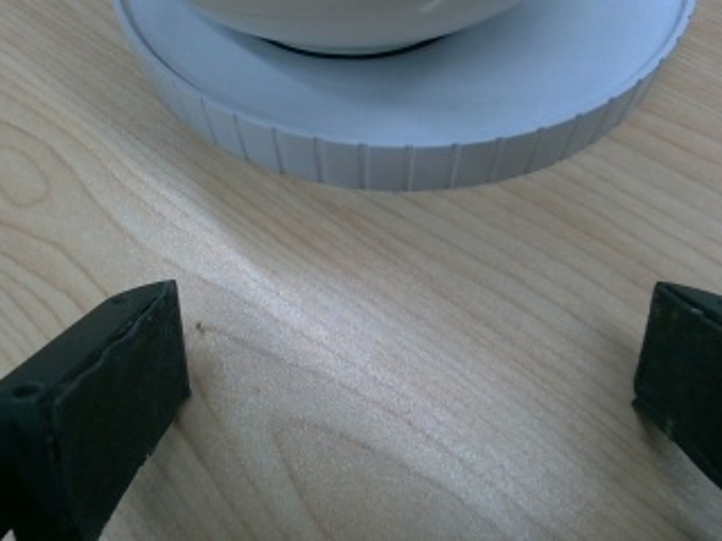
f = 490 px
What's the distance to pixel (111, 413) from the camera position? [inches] 2.5
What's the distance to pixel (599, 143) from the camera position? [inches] 4.9
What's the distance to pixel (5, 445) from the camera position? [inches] 2.1
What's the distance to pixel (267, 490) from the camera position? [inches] 3.5
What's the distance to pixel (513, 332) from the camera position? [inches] 4.0
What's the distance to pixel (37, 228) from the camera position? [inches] 4.5
